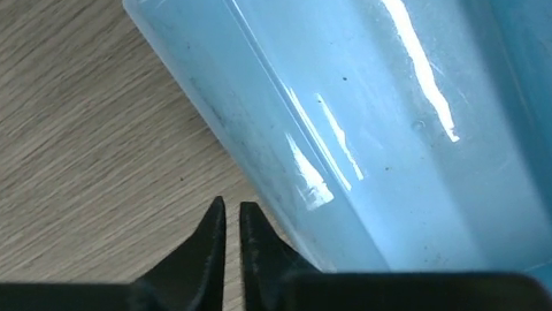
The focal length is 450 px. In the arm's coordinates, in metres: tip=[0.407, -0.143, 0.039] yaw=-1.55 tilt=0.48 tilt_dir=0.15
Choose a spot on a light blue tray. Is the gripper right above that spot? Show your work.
Light blue tray: pixel (389, 39)
Going straight down, the gripper lands at: (240, 174)
Error right in the image ≈ 0.049 m
Error up in the image ≈ 0.052 m
Image right, in the arm's axes = (cos(yaw), sin(yaw)) = (cos(-1.55), sin(-1.55)) = (0.021, -1.000)
Image up, in the arm's axes = (-sin(yaw), cos(yaw)) = (1.000, 0.021)
Move = error right × image right + error up × image up = 0.049 × (0.021, -1.000) + 0.052 × (1.000, 0.021) = (0.053, -0.048) m
Goal = tip + move = (0.407, -0.143) + (0.053, -0.048) = (0.460, -0.191) m
Distance to move = √(0.053² + (-0.048)²) = 0.072 m
Lined up (within 0.02 m)? 0.072 ≥ 0.02, so no
